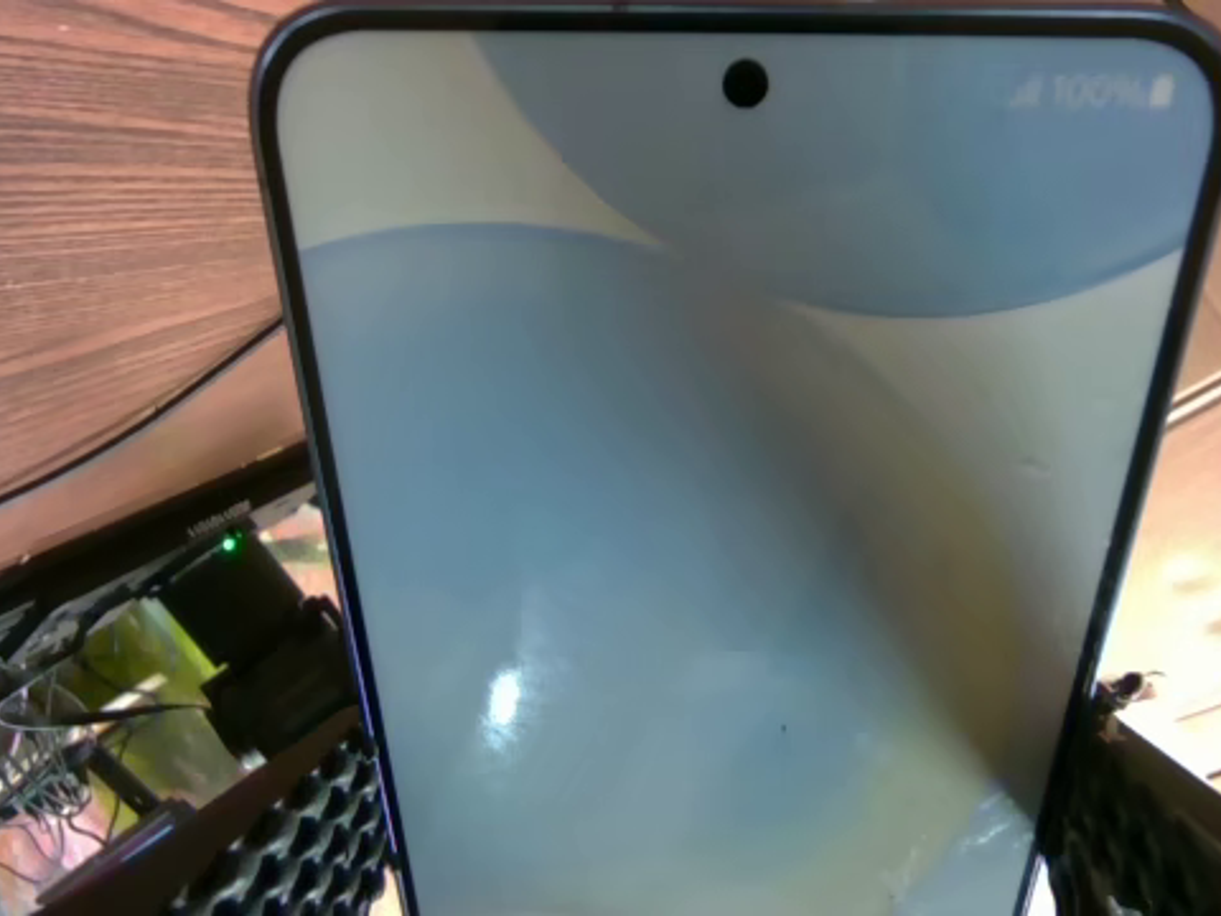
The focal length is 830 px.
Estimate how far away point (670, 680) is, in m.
0.085
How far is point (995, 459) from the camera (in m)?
0.074
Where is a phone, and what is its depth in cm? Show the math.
Pixel: (744, 270)
Edges: (316, 461), (1151, 461)
Size in the image = 1151 − 316 = 835 px
Actual size ≈ 7.6 cm
Depth = focal length × actual size / size in the image = 830 × 7.6 / 835 = 7.6 cm
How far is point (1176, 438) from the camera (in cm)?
82.2
